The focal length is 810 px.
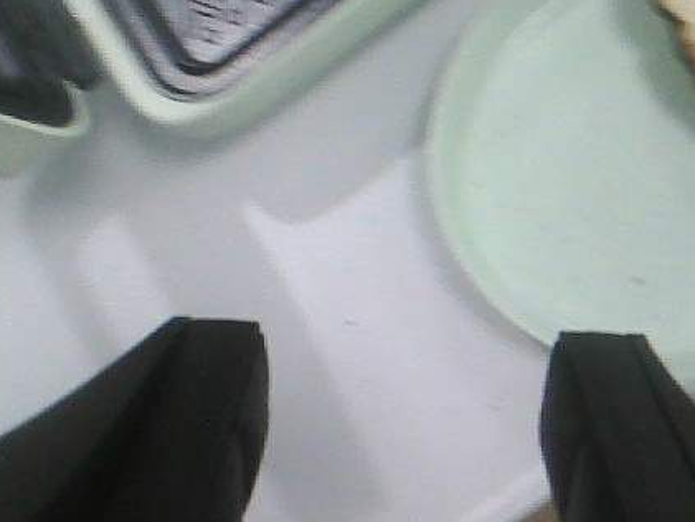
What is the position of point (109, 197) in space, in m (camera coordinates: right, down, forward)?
(-0.108, -0.030, 0.380)

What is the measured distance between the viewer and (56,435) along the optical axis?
8.6 cm

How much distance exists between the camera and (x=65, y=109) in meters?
0.282

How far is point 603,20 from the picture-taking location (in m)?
0.319

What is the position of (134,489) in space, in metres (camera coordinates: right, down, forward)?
(-0.021, 0.023, 0.086)

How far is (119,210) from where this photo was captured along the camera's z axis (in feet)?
1.236

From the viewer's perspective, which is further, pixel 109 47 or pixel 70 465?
pixel 109 47

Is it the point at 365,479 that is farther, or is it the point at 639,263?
the point at 365,479

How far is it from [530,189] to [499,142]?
23 mm

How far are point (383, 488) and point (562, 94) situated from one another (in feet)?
0.557

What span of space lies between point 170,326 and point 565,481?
0.182 ft

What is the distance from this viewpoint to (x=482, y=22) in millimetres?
316

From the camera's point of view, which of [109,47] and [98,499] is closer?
[98,499]

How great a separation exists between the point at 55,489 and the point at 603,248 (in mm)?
259

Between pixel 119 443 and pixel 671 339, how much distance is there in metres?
0.247

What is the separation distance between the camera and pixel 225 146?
36.7 centimetres

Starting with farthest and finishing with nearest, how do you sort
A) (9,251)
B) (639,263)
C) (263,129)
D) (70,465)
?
1. (9,251)
2. (263,129)
3. (639,263)
4. (70,465)

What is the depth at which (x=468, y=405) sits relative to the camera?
0.315 meters

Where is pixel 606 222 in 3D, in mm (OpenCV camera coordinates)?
(100, -15, 305)

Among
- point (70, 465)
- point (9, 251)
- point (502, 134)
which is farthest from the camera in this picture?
point (9, 251)

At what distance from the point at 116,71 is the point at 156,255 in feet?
0.279

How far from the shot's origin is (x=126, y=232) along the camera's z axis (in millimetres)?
373

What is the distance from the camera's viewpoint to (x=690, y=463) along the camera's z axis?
8.4 centimetres
